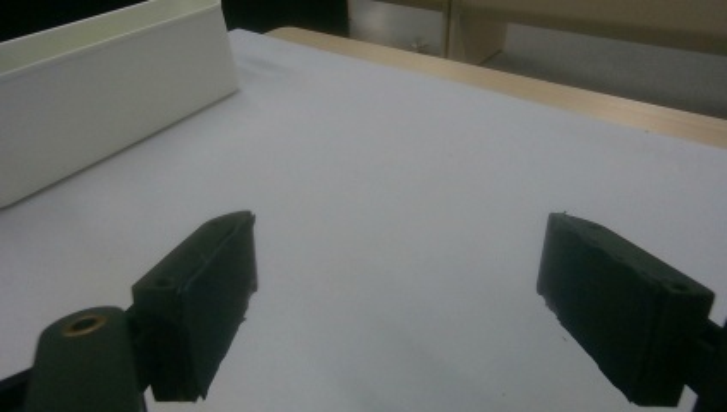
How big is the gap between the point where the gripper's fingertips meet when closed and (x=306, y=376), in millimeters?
120

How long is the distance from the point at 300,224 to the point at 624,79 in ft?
7.07

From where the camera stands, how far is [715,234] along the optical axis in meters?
0.24

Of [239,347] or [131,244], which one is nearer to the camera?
[239,347]

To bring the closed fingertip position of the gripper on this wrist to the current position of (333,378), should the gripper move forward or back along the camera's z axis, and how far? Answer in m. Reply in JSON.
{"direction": "forward", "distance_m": 0.077}

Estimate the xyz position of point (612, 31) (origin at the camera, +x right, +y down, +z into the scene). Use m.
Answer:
(0.893, -0.621, 1.320)

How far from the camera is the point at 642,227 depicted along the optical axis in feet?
0.81

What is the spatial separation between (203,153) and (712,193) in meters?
0.41

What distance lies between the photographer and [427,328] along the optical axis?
20.5 cm

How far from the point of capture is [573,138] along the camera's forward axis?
1.059ft

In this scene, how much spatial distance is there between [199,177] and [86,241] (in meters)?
0.10

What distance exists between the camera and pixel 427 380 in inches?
7.29

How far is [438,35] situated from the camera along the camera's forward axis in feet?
7.79

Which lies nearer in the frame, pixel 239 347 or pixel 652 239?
pixel 239 347

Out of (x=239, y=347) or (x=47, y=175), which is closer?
(x=239, y=347)

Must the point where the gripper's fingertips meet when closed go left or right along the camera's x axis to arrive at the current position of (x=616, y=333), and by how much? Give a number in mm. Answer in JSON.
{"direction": "right", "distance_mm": 41}

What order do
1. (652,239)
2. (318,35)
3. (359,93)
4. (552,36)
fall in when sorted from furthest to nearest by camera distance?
(552,36), (318,35), (359,93), (652,239)

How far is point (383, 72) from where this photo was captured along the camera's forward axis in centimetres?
44.9

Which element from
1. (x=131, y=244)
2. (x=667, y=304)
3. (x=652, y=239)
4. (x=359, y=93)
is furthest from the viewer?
(x=359, y=93)

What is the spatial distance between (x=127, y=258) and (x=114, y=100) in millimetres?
165

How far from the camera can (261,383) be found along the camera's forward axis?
0.19m

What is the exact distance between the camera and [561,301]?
0.287 feet

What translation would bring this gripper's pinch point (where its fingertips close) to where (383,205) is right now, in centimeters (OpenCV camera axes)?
(0.6, -0.7, 16.8)

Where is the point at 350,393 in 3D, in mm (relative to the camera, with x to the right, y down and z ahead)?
(-6, 93, 183)

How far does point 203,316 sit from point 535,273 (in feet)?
0.68

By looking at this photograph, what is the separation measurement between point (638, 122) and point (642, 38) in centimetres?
124.3

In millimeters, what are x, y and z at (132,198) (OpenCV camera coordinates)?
(-192, -6, 310)
